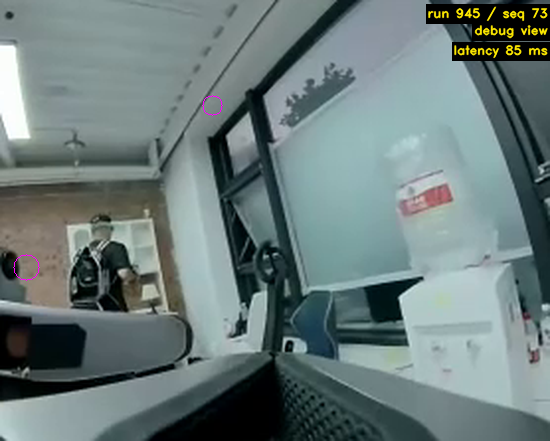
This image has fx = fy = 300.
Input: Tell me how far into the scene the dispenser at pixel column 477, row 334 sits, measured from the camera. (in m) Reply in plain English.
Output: The dispenser at pixel column 477, row 334 sits 0.70 m from the camera.
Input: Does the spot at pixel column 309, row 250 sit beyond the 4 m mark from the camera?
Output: no
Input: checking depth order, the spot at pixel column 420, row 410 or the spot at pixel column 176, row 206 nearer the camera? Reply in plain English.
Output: The spot at pixel column 420, row 410 and the spot at pixel column 176, row 206 differ in depth, and the closer of them is the spot at pixel column 420, row 410.
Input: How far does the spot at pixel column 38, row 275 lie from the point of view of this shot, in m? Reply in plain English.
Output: The spot at pixel column 38, row 275 sits 2.87 m from the camera.
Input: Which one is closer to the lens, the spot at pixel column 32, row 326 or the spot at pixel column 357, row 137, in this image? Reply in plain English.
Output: Of the spot at pixel column 32, row 326 and the spot at pixel column 357, row 137, the shallower in depth is the spot at pixel column 32, row 326.
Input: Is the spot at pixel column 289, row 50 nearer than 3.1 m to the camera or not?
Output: yes
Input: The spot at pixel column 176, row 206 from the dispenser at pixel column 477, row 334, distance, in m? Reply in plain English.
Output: The distance from the spot at pixel column 176, row 206 to the dispenser at pixel column 477, row 334 is 3.38 m.
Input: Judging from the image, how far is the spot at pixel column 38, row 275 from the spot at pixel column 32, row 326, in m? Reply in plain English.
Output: The distance from the spot at pixel column 38, row 275 to the spot at pixel column 32, row 326 is 3.84 m.
